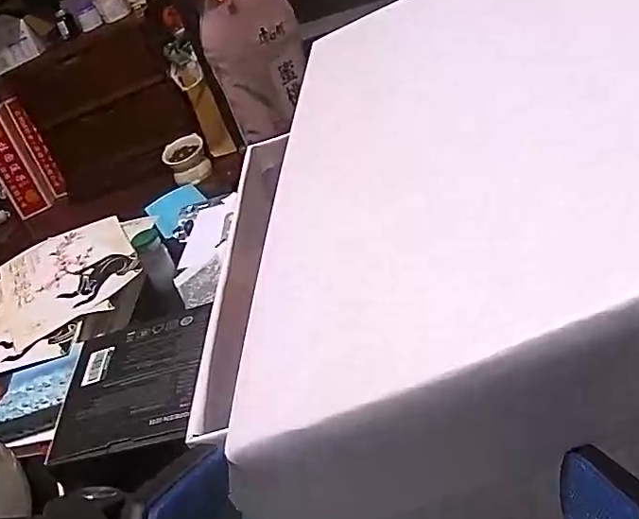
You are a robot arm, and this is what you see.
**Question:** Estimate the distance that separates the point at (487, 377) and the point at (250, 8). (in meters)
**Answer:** They're about 0.35 meters apart.

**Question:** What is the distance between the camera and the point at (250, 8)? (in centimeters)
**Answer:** 42 centimeters or so.

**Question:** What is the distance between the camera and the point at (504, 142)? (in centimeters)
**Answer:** Roughly 19 centimeters.

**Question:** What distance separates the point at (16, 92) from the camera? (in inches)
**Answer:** Roughly 76 inches from the viewpoint.

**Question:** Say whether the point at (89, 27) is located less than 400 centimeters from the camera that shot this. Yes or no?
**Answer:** yes

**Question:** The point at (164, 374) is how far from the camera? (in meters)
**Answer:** About 0.37 meters from the camera.

